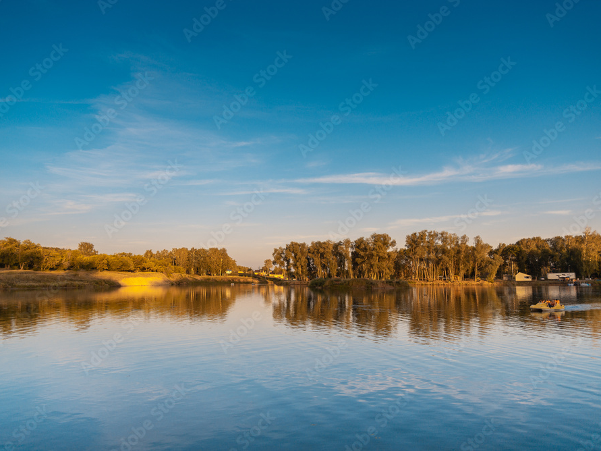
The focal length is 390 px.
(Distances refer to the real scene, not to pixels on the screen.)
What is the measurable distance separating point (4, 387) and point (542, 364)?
31242 mm

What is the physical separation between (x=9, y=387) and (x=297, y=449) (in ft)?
54.3

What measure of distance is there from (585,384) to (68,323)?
157ft

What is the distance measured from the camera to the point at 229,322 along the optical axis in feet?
159

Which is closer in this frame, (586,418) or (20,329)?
(586,418)

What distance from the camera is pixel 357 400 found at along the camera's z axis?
728 inches

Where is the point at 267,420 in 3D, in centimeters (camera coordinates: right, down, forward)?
(-136, 797, 1609)

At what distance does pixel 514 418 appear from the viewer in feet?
53.6

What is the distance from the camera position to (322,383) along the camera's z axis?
69.9 ft

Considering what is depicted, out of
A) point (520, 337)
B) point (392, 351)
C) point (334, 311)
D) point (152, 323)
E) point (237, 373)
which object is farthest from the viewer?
point (334, 311)

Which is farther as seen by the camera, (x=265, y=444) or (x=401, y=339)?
(x=401, y=339)

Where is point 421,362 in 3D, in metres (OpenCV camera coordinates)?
(7.90, 8.98, 25.92)

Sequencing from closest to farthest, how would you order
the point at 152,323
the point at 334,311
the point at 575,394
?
the point at 575,394, the point at 152,323, the point at 334,311

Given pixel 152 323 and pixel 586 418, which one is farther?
pixel 152 323

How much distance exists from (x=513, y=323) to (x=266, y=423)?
128ft

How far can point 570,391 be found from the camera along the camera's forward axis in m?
19.9

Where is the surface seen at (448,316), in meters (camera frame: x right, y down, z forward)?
(19.58, 12.11, 52.86)

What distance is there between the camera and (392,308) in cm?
6397

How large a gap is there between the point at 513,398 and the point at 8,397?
2414cm

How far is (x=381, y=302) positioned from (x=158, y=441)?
6547 centimetres

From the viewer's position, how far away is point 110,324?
146 feet

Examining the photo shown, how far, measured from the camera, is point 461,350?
2995 centimetres

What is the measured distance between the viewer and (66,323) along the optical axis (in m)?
44.5
